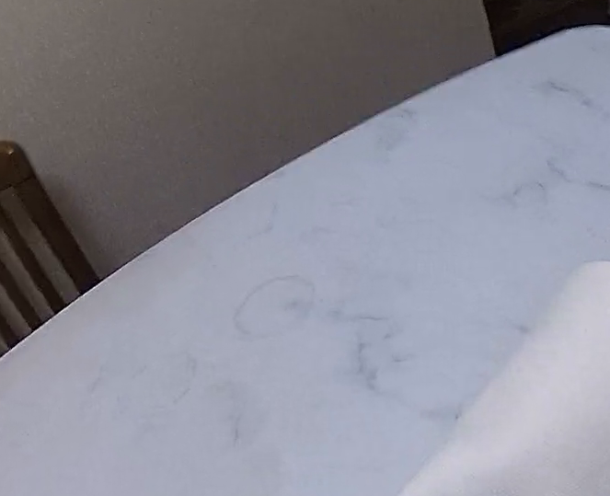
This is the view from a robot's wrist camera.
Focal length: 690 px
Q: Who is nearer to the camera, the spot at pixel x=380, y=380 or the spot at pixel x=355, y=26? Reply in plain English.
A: The spot at pixel x=380, y=380 is closest.
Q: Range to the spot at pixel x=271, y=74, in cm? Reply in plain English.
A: 107.0 centimeters from the camera.
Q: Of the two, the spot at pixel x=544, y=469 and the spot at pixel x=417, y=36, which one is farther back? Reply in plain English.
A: It would be the spot at pixel x=417, y=36.
